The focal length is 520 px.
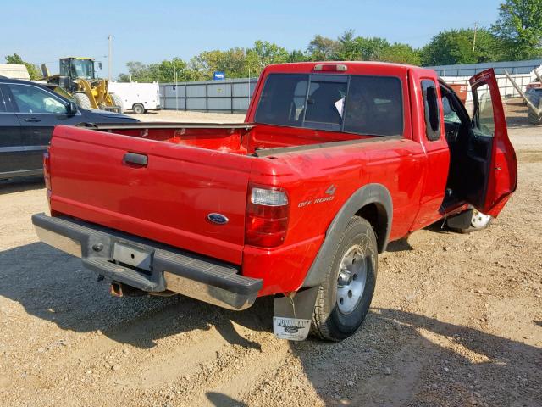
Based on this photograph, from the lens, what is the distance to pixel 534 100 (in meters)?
24.8

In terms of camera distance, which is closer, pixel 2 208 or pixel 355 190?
pixel 355 190

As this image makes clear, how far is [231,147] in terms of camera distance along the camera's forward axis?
5531 millimetres

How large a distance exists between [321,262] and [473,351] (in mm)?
1434

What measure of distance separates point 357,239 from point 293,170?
1.03 metres

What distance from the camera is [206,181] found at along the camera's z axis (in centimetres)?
296

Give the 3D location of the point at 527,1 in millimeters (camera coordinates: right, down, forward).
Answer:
(35603, -28070, 71875)

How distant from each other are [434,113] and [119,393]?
362cm

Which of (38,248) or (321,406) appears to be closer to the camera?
(321,406)

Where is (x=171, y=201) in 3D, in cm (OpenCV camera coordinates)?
(-60, -1, 313)

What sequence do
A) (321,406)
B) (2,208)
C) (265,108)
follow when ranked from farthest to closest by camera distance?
(2,208) > (265,108) > (321,406)

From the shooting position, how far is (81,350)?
11.8 ft

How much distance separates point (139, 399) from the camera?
10.1ft

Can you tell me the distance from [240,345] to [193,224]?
3.85 feet

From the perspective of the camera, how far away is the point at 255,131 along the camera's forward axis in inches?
222

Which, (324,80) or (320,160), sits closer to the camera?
(320,160)

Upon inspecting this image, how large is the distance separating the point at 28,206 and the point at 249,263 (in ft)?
19.1

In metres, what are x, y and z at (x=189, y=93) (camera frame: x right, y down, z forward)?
(-6.84, -9.18, 43.31)

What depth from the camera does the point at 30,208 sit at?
24.5 ft

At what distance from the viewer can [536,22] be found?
71000 millimetres

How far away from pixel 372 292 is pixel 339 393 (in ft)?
3.53

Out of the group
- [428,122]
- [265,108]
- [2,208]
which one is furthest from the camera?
[2,208]

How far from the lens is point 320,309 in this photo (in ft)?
11.4
